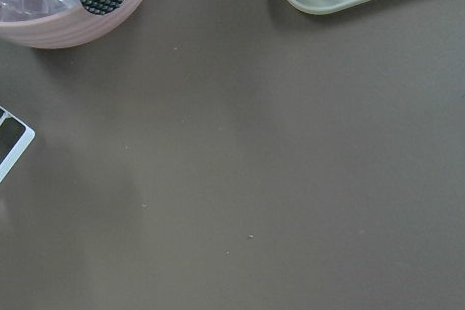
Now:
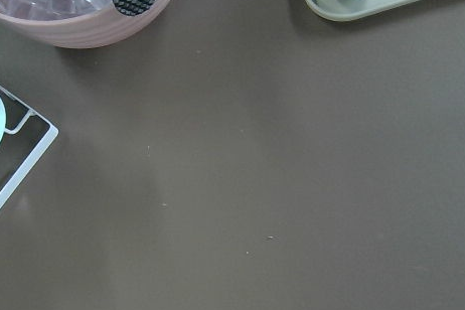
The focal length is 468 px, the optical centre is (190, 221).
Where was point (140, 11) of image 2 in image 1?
[110, 9]
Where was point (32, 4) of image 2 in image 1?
[3, 5]
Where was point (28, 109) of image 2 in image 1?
[4, 111]
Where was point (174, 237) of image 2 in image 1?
[154, 238]
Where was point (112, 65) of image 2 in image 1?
[88, 65]
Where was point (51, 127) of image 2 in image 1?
[27, 129]
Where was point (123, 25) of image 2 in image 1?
[95, 24]
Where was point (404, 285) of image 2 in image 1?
[387, 281]
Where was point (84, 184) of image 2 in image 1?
[62, 187]
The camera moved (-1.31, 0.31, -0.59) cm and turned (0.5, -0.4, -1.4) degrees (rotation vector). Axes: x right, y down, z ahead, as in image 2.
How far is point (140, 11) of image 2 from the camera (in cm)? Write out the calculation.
Match in image 1: (110, 9)
Lens distortion: small
With the camera's turn undone = (110, 9) rotated by (-0.5, 0.4, 1.4) degrees = (119, 12)
Parallax in x = 119 - 140 = -21 px
Pixels from centre = 119 - 190 = -71 px
Depth = (focal length · move right - pixels from centre · move ahead) / parallax = (468 · (-1.31) - (-71) · (-0.59)) / (-21) = (-613.08 - 41.89) / (-21) = -654.97 / (-21) = 31.2 cm
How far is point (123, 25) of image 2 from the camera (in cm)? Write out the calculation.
Match in image 1: (95, 24)
Lens distortion: small
With the camera's turn undone = (95, 24) rotated by (-0.5, 0.4, 1.4) degrees = (104, 27)
Parallax in x = 104 - 123 = -19 px
Pixels from centre = 104 - 190 = -86 px
Depth = (focal length · move right - pixels from centre · move ahead) / parallax = (468 · (-1.31) - (-86) · (-0.59)) / (-19) = (-613.08 - 50.74) / (-19) = -663.82 / (-19) = 34.9 cm
